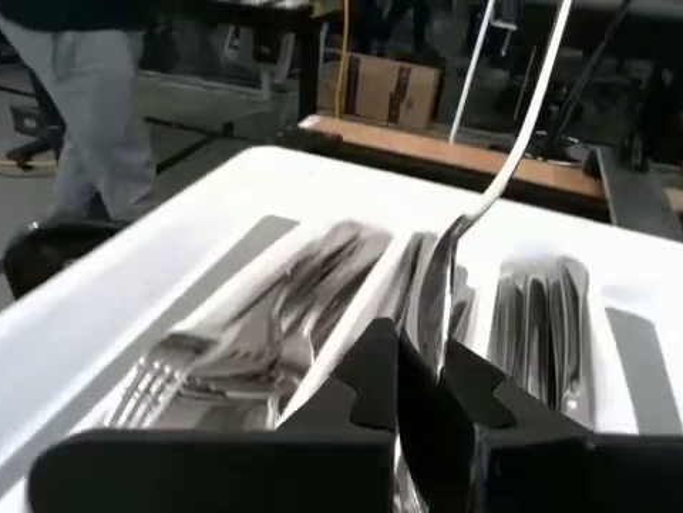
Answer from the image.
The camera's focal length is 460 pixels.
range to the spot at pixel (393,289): 0.25 meters.
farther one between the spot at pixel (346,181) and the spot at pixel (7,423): The spot at pixel (346,181).
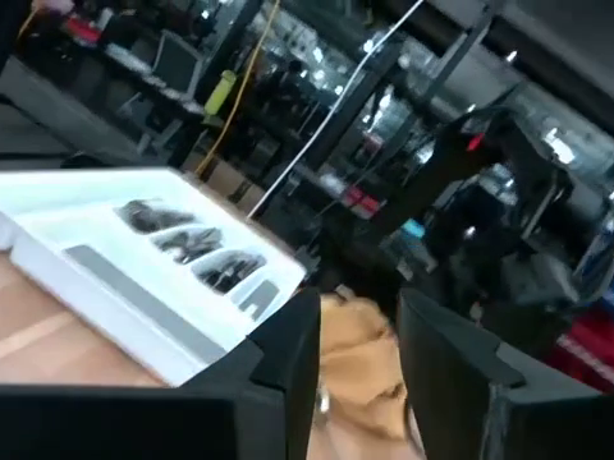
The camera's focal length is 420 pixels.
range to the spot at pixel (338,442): 0.45 meters.
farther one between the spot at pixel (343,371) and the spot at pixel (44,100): The spot at pixel (44,100).
